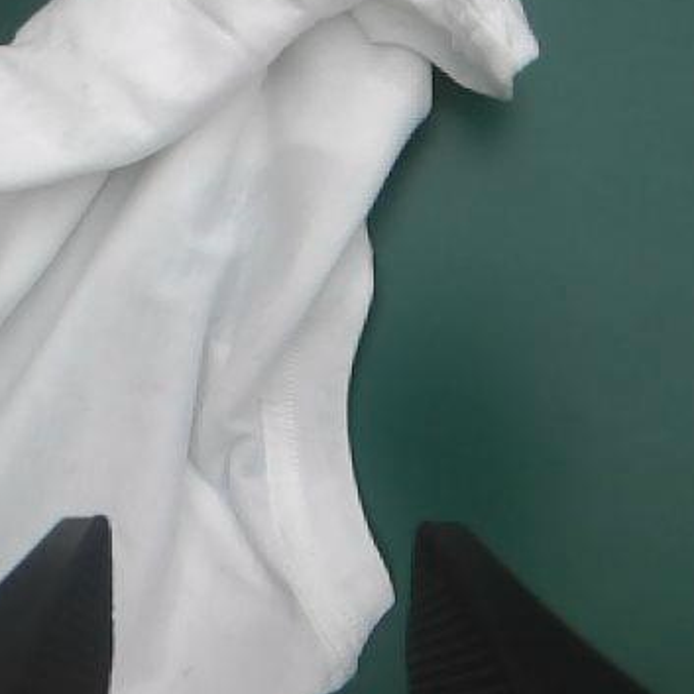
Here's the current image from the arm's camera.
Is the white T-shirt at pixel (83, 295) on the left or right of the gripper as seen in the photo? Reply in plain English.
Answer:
I'm going with left.
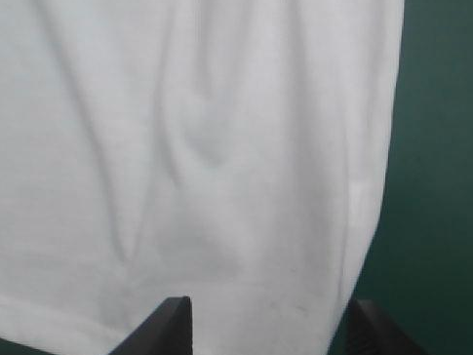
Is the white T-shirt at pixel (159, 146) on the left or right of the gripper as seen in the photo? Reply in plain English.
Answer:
I'm going with left.
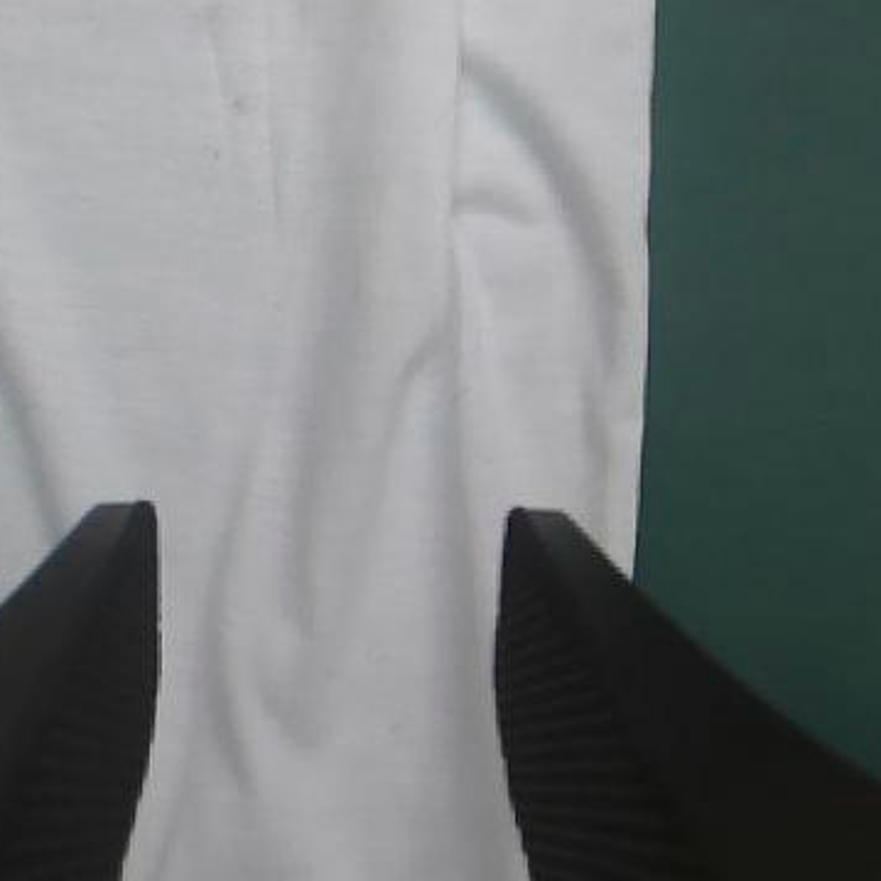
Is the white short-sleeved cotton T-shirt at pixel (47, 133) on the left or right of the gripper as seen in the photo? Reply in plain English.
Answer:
I'm going with left.
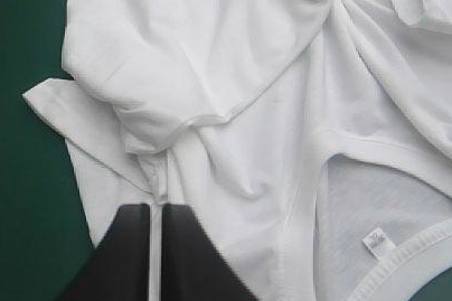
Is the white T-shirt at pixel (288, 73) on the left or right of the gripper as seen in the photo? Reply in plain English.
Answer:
I'm going with right.
